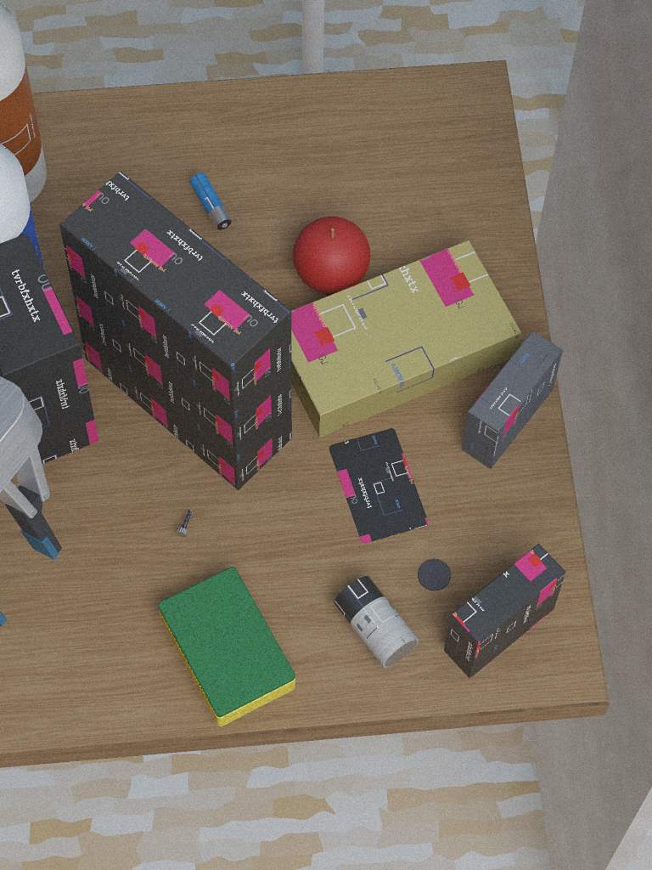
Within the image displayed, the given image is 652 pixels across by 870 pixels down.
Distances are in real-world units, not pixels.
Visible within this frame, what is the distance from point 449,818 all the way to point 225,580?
88.9 centimetres

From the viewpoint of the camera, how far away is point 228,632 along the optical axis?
1.497 meters

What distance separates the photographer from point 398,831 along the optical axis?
7.570 ft

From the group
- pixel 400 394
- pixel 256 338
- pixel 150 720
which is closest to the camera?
pixel 256 338

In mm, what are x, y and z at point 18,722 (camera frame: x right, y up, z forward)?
(-223, -209, 1494)

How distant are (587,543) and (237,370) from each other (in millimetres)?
597

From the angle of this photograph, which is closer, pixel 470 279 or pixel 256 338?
pixel 256 338

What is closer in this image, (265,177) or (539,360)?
(539,360)

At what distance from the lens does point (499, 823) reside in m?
2.313

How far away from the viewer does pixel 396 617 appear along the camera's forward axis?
59.19 inches

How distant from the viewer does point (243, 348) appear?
1.398 meters

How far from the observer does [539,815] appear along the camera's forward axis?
91.24 inches

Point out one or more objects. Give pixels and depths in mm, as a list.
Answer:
- battery (210, 201): 1672 mm
- sponge (227, 646): 1492 mm

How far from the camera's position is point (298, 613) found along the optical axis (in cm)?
153.4

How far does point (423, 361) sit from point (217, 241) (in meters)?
0.212

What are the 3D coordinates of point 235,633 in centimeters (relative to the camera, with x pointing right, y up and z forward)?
(-6.6, -14.4, 149.7)

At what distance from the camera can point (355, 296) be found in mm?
1606

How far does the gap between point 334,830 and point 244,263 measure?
870mm
